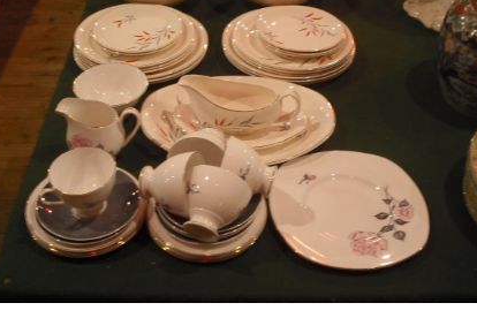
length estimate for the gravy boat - 0.19 metres
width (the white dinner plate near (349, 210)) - 0.23 metres
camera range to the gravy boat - 1.43 metres
